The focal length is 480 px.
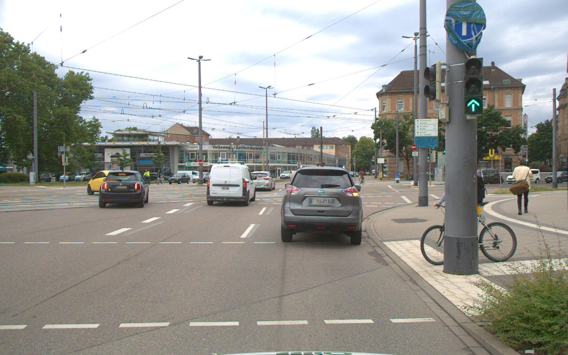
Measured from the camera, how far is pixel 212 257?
8.86m

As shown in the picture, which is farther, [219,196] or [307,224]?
[219,196]

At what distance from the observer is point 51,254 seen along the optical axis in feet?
29.4

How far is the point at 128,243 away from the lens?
10.5 meters

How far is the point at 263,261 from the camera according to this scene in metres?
8.44

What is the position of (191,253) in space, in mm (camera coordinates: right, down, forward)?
(-1855, 1440, 9164)

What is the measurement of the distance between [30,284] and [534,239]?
9590mm

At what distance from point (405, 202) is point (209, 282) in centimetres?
1853

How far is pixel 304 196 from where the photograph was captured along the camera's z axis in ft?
32.4

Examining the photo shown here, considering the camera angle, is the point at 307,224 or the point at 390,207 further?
the point at 390,207

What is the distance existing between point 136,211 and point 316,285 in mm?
12485

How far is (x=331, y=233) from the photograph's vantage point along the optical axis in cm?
1010

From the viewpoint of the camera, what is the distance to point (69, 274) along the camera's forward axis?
7.14 meters

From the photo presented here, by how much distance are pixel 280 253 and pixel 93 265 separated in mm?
3420

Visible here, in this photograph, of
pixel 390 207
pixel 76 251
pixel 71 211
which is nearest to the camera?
pixel 76 251

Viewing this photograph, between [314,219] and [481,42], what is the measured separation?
14.6ft

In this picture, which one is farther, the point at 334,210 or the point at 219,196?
the point at 219,196

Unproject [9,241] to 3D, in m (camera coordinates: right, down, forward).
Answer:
(-6.18, 1.40, 10.57)

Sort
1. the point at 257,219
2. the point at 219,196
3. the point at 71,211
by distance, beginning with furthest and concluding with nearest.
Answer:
the point at 219,196 → the point at 71,211 → the point at 257,219

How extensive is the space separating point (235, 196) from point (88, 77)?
68983 mm

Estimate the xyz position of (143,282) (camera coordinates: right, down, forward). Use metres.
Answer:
(-2.04, 1.44, 6.69)

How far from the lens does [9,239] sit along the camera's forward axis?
1079cm

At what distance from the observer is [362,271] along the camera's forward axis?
7752 millimetres
